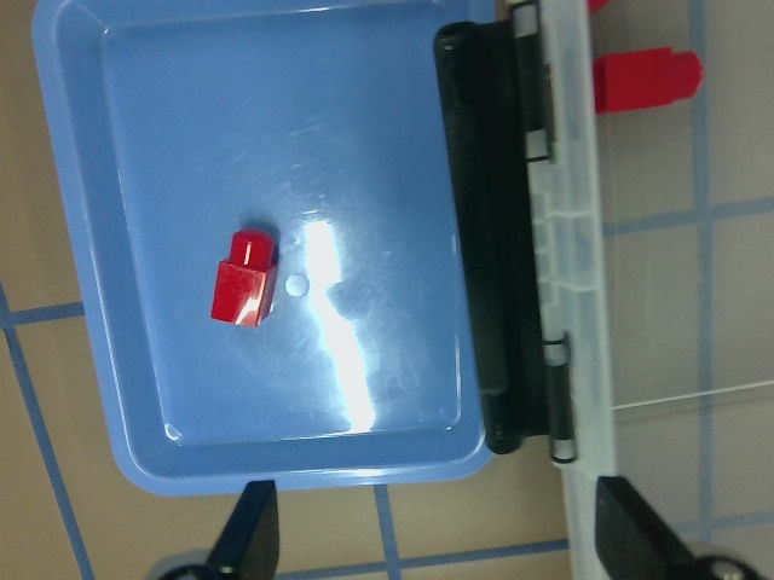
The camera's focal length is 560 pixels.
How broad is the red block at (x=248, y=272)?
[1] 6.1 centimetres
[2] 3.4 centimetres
[2] 3.4 centimetres
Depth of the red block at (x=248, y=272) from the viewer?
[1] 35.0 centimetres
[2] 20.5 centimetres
[1] 35.0 centimetres
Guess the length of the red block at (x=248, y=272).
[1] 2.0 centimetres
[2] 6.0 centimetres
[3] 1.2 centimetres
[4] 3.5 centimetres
[2] 6.0 centimetres
